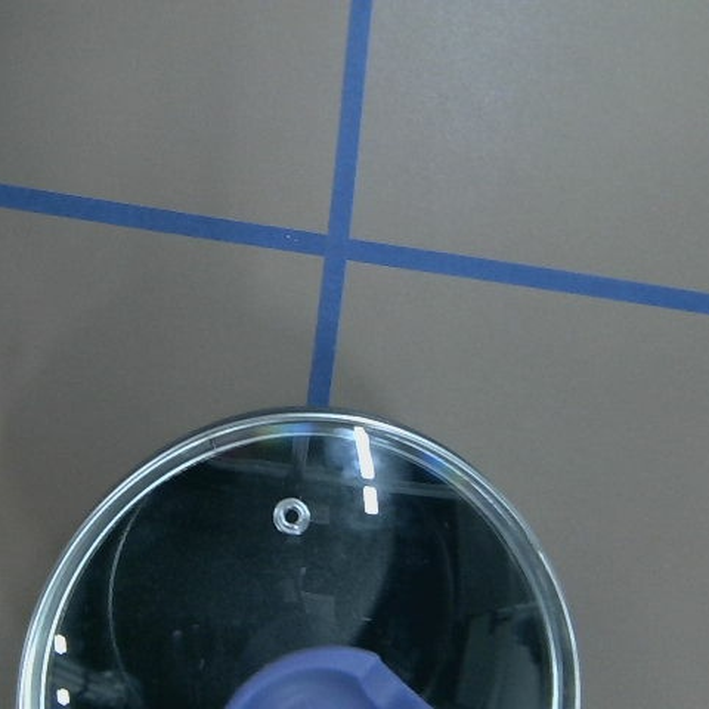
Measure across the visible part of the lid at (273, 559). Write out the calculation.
Real size ≈ 15.7 cm
Edges: (59, 559), (547, 559)
Size in the image = 547 - 59 = 488 px
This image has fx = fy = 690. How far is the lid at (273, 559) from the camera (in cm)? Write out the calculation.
Depth = focal length × real size / size in the image = 690 × 15.7 / 488 = 22.2 cm
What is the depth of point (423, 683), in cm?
26.0
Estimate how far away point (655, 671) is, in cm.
31.8
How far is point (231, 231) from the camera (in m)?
0.31
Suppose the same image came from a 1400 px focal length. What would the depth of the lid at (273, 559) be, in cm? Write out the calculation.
Depth = focal length × real size / size in the image = 1400 × 15.7 / 488 = 45.0 cm
